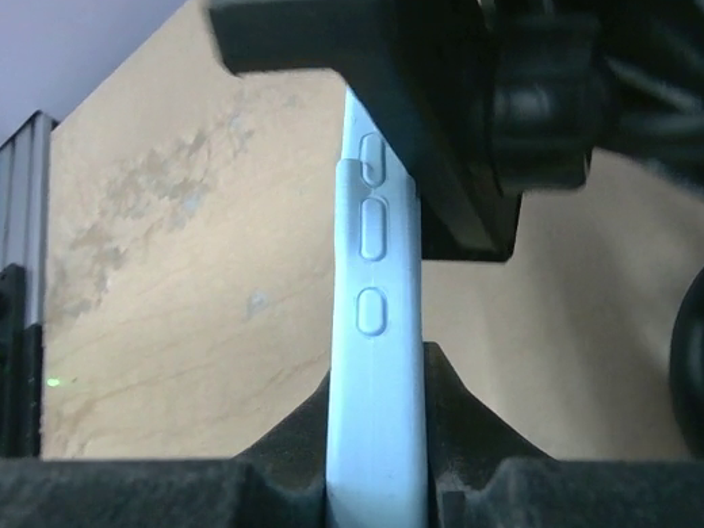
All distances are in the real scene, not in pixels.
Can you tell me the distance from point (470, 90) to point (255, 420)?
0.225 m

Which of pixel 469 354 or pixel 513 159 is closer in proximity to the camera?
pixel 513 159

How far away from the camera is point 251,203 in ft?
1.154

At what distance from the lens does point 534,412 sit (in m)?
0.204

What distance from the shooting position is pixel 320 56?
69 millimetres

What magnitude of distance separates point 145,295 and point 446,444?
327 mm

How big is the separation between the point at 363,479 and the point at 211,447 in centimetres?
24.2

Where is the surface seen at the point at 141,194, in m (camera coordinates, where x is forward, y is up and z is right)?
(0.431, 0.049, -0.148)

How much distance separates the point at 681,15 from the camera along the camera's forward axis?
9.4cm

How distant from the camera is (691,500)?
31 millimetres

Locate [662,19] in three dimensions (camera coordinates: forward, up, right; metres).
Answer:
(0.097, 0.041, 0.053)

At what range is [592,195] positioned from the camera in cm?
22.6

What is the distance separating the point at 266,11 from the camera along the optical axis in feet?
0.219

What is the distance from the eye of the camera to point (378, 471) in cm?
6.7

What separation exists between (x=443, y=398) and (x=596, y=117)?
52 millimetres

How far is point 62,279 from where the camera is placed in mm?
448

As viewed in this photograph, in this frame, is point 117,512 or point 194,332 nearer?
point 117,512

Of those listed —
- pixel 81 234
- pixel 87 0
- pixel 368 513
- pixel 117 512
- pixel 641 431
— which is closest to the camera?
pixel 117 512

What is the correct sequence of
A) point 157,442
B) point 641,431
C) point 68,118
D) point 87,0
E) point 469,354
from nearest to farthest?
point 641,431
point 469,354
point 157,442
point 87,0
point 68,118

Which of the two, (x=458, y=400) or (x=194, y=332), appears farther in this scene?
(x=194, y=332)

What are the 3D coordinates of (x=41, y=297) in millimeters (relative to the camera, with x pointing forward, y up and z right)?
(456, -25, -231)

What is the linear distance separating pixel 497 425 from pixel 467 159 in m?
0.041

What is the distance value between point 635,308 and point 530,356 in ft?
0.135
